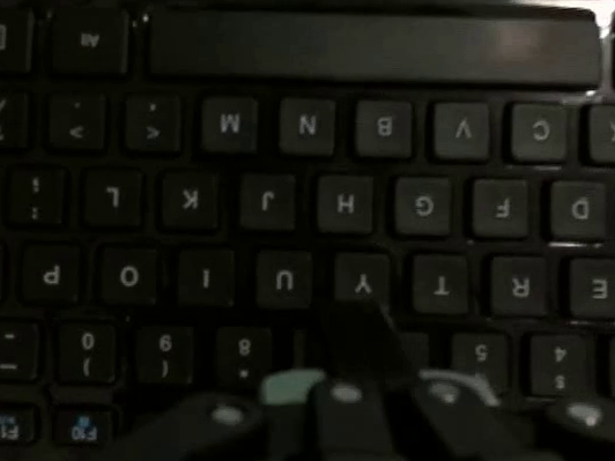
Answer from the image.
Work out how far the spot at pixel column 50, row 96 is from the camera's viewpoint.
About 0.204 m.
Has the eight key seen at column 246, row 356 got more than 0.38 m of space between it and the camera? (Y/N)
N.
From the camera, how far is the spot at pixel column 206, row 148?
About 0.208 m.
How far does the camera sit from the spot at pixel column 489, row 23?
About 0.220 m.
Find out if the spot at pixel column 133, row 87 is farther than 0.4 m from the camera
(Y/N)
N.
